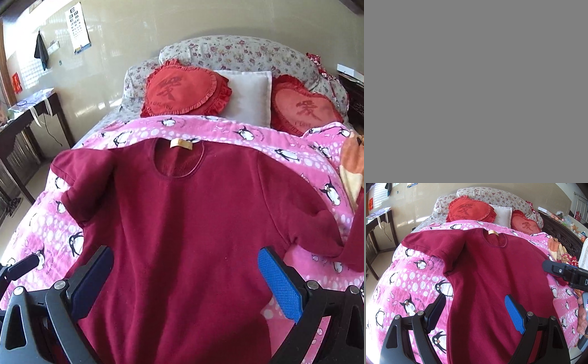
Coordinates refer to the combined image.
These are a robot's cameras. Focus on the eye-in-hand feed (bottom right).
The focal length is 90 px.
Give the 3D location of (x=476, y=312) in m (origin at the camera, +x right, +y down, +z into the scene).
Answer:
(-0.001, 0.087, 0.187)

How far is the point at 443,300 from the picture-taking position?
10.5 centimetres

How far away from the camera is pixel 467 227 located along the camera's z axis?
346mm

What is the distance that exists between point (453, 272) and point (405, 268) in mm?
161

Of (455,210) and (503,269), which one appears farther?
(455,210)

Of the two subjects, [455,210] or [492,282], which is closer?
[492,282]

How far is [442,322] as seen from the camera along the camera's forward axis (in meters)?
0.17

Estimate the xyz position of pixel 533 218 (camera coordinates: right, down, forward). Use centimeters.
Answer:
(71.2, -68.0, 79.6)

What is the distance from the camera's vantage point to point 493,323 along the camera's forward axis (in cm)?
17.3

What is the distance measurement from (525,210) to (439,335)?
1.25 meters

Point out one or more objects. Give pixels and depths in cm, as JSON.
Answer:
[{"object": "pink penguin blanket", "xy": [408, 279], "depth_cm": 19.9}]

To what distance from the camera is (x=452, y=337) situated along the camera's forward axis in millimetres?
135

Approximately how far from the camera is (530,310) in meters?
0.20

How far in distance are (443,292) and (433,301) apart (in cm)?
3.6

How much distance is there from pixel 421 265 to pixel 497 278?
0.23 metres

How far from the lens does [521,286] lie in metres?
0.24

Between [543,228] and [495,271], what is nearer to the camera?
[495,271]

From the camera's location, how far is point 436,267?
253mm
